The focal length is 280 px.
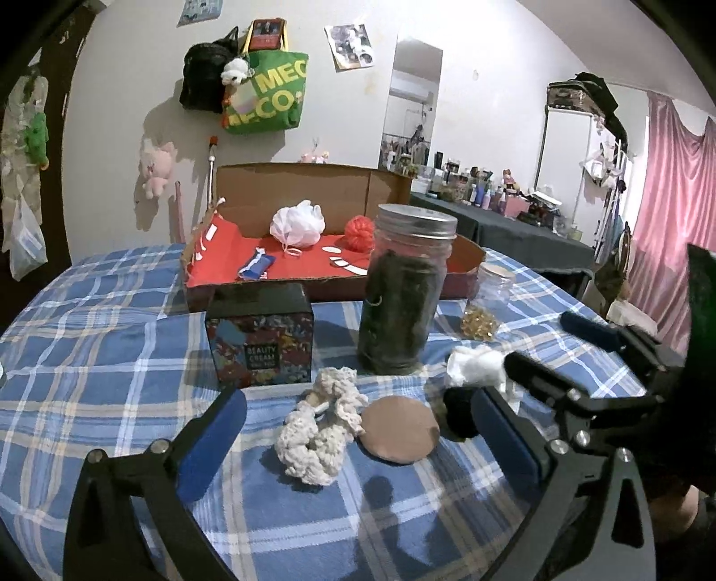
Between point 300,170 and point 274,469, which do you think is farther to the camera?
point 300,170

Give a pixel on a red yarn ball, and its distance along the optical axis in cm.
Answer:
[359,230], 44.4 cm

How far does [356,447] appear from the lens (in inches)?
6.06

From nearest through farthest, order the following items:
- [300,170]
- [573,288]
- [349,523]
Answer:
[349,523]
[300,170]
[573,288]

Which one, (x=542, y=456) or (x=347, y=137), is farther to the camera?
(x=347, y=137)

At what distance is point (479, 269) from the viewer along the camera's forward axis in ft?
0.839

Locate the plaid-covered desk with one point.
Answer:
[111,358]

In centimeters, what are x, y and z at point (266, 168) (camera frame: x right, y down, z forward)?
(-15.7, -24.1, 40.4)

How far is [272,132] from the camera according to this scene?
101.1 cm

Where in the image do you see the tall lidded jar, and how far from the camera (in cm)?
(405, 291), 18.1 cm

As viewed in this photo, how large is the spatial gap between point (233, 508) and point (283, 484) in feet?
0.107

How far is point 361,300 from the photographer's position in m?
0.292

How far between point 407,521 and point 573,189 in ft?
6.835

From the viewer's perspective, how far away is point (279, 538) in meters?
0.096

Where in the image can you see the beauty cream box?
(259, 340)

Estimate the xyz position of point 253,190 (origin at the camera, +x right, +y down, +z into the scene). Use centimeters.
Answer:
(-18.2, -20.7, 41.6)

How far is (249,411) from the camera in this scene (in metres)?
0.161

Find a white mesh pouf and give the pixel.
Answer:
[297,224]

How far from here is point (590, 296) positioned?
161.3 cm

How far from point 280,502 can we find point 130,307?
26.7 cm

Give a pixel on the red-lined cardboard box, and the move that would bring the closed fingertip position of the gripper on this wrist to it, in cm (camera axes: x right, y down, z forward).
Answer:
[313, 268], offset (-6.2, -9.1, 23.5)

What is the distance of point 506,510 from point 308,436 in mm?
129

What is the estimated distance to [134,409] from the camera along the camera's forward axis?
137mm
